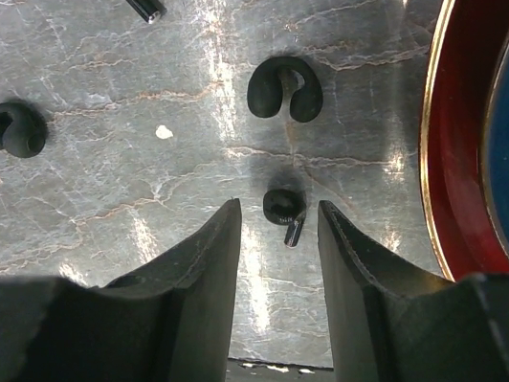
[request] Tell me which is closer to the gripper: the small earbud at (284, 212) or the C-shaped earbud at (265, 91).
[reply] the small earbud
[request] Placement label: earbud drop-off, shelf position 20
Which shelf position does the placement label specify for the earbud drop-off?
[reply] The placement label specifies shelf position 20.
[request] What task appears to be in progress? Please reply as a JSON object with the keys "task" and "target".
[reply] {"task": "positioning the gripper to pick up an object", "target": "small black object between the gripper fingers"}
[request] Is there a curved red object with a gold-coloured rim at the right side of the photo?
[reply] Yes, a curved red object with a gold-coloured rim is visible at the right side.
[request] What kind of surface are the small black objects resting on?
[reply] They are resting on a grey, marble-patterned surface with pale brownish veins.
